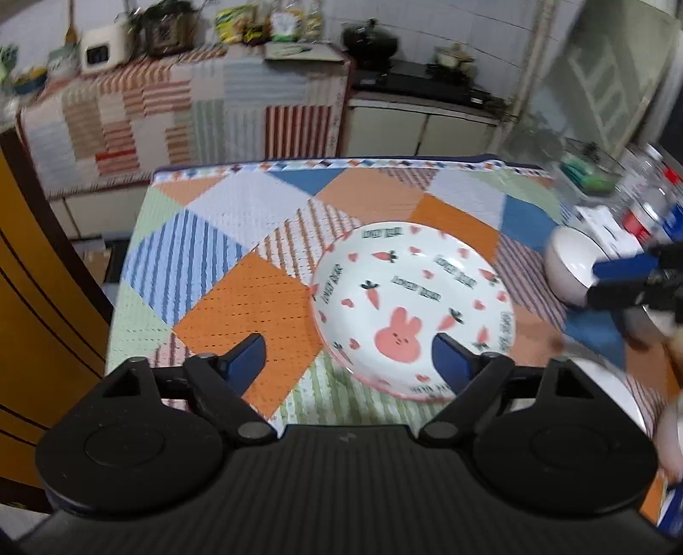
Work out how far the point at <205, 262> is from the camera's viewpoint. Measure in millimetres. Reply in plain English.

It's about 317 mm away.

Estimate the real-world distance between the point at <324, 152> and the point at <460, 414>. Measure in millimetres. Reply in plain English.

Looks like 1262 mm.

Depth of the point at <590, 273> from the viewer, in millimetres? Reply in plain English.

Roughly 348 mm.

From this vantage point, how far off is the point at <480, 337>, in millimetres? Reply in plain English.

287 mm, roughly.

Is the point at <223, 516> more in the foreground than the point at <324, 152>? (yes/no)

yes

Between the point at <460, 414> and the point at <393, 486>, which is at greater depth? Reply in plain English.

The farther one is the point at <460, 414>.

Can you estimate how far the point at <480, 337> is from the point at <223, 516>, in millimetres? Reply in plain English.

Straight line: 295 mm.

The point at <393, 486> from the point at <205, 262>, distance, in millimetres? Reply in plain English.

It comes to 316 mm.

